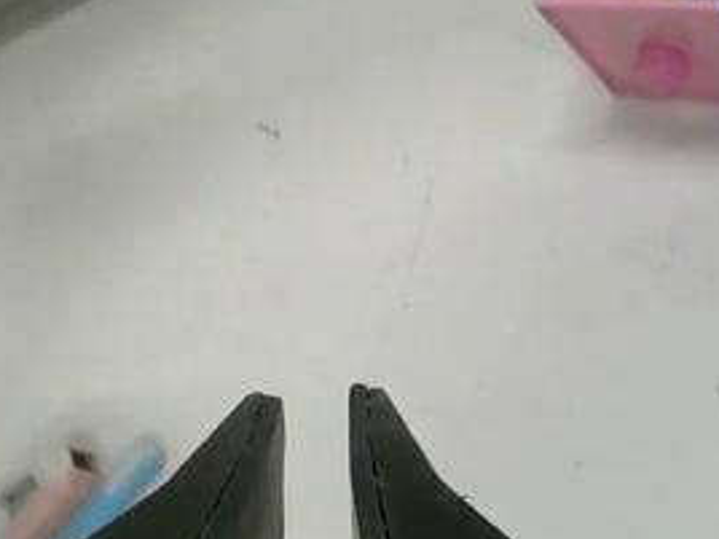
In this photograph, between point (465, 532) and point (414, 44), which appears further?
point (414, 44)

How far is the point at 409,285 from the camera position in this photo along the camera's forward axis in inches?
18.88

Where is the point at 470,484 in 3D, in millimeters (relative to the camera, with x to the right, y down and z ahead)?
(45, 86, 426)

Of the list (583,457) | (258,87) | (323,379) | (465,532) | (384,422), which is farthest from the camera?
(258,87)

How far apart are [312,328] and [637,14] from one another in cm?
21.3

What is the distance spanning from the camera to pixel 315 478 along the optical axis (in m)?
0.47

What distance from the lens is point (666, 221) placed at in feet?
1.37

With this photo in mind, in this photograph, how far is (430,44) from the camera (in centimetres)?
52.6

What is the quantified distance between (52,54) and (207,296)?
27.9 cm

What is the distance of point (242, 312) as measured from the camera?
1.758ft

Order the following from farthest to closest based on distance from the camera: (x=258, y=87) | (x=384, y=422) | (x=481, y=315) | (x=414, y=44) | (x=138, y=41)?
1. (x=138, y=41)
2. (x=258, y=87)
3. (x=414, y=44)
4. (x=481, y=315)
5. (x=384, y=422)

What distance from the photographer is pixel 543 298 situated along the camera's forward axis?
437 mm

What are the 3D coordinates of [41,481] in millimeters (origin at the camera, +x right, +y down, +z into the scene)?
(-166, 111, 550)

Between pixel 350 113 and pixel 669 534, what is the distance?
10.51 inches

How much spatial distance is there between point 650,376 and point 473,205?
11.8 cm

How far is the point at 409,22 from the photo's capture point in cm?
54.0

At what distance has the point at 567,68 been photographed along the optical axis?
0.47 metres

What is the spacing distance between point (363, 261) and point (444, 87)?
0.09 metres

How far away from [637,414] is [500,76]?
0.18 metres

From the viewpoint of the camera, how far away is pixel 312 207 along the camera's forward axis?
0.53m

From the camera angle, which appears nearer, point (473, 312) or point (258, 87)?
point (473, 312)

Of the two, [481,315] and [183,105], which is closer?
[481,315]

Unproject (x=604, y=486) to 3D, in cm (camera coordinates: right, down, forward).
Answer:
(9.1, 8.1, 39.3)
